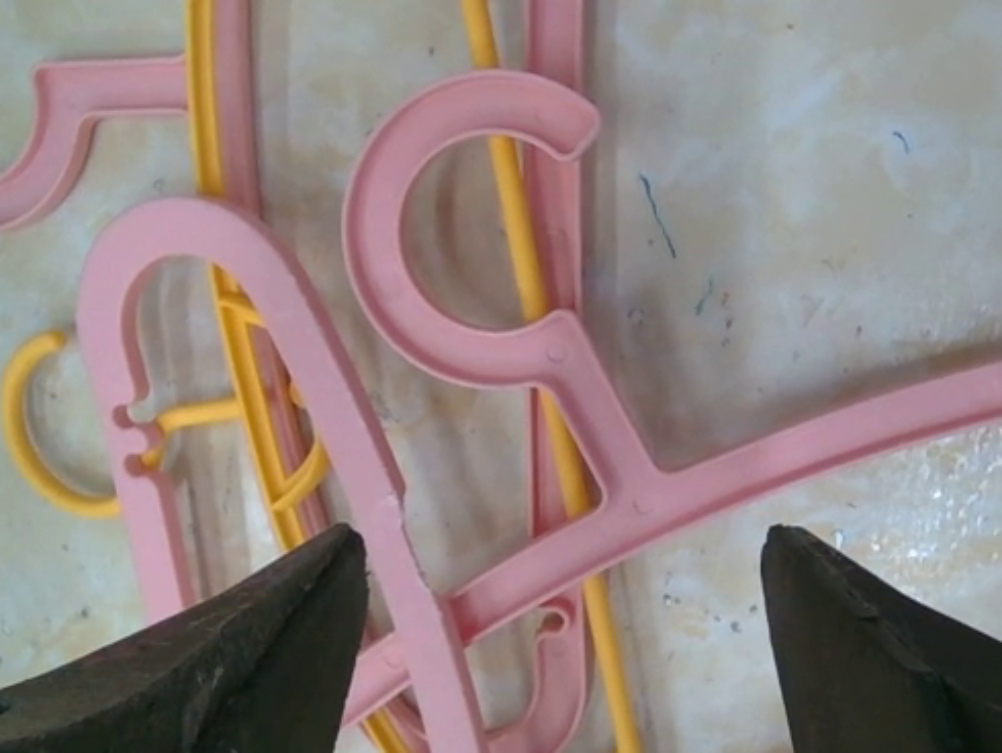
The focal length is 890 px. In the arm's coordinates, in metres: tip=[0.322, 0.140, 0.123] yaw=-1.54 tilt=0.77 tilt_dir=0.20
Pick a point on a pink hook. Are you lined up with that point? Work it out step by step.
Pink hook: pixel (111, 86)
Spot straight below the gripper: (628, 460)
Offset right in the picture: about -0.155 m
Offset up in the picture: about 0.104 m
Picture right, in the arm's axes = (cos(yaw), sin(yaw)) = (cos(-1.54), sin(-1.54)) = (0.031, -1.000)
Picture up, in the arm's axes = (-sin(yaw), cos(yaw)) = (1.000, 0.031)
Move = offset right * picture right + offset up * picture up = -0.155 * (0.031, -1.000) + 0.104 * (1.000, 0.031) = (0.099, 0.158) m
Goal = tip + move = (0.322, 0.140) + (0.099, 0.158) = (0.421, 0.298) m
Distance to move = sqrt(0.099^2 + 0.158^2) = 0.186 m
Lined up (within 0.02 m)? 0.186 >= 0.02, so no
